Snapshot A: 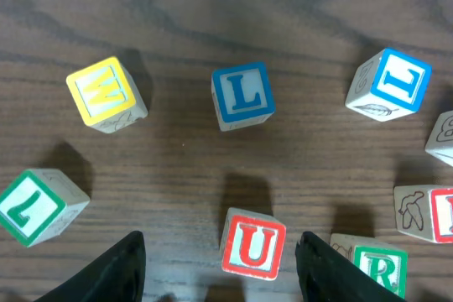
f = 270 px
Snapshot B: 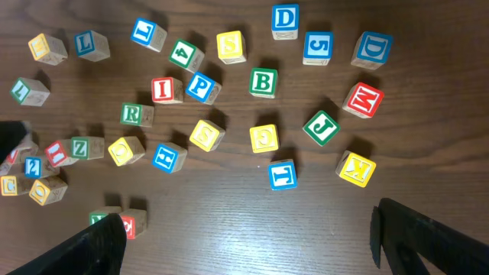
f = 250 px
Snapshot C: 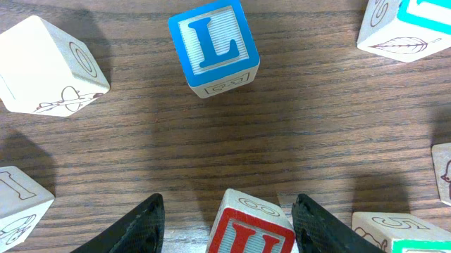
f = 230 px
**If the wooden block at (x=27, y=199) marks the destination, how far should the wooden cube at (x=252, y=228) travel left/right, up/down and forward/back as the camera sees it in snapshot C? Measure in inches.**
4.1in left, 0.2in up and 0.8in forward

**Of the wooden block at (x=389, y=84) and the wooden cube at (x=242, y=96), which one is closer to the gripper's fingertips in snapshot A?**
the wooden cube

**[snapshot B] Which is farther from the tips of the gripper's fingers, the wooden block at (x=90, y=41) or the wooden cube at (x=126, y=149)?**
the wooden block

